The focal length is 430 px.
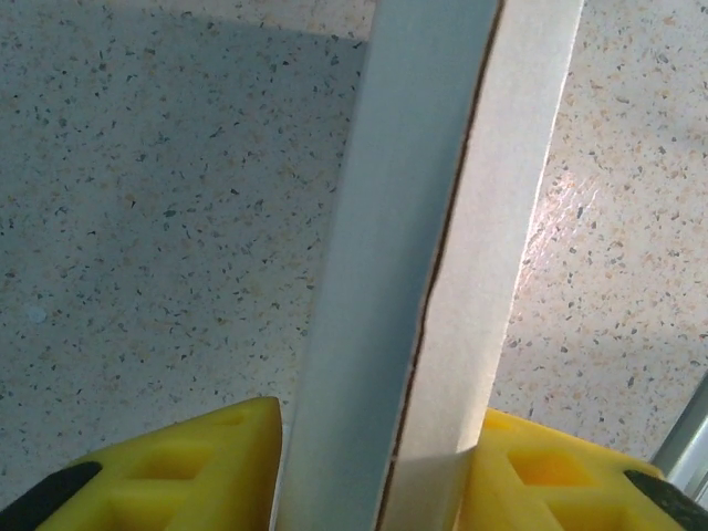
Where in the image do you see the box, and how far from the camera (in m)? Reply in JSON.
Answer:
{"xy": [443, 220], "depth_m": 0.060}

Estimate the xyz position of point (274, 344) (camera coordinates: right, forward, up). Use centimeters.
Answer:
(-3.5, 19.3, -3.6)

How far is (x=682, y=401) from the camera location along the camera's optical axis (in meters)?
0.207

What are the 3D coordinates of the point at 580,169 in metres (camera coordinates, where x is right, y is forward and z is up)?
(0.104, 0.197, 0.044)

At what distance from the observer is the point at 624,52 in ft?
0.638

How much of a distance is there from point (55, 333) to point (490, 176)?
0.656 ft

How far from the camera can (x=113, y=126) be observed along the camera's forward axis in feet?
0.598

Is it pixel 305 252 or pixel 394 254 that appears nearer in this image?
pixel 394 254

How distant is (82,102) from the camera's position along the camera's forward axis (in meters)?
0.181

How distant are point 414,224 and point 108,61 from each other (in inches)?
7.12

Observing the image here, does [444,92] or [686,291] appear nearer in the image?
[444,92]

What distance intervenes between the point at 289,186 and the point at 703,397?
22.3 cm

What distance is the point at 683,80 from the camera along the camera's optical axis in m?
0.197

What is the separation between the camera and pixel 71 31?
0.179 metres

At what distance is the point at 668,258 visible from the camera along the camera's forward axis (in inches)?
7.96

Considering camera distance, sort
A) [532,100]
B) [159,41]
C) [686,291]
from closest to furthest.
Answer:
1. [532,100]
2. [159,41]
3. [686,291]

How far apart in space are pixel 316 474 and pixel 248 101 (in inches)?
6.25

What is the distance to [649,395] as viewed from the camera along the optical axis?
206 mm
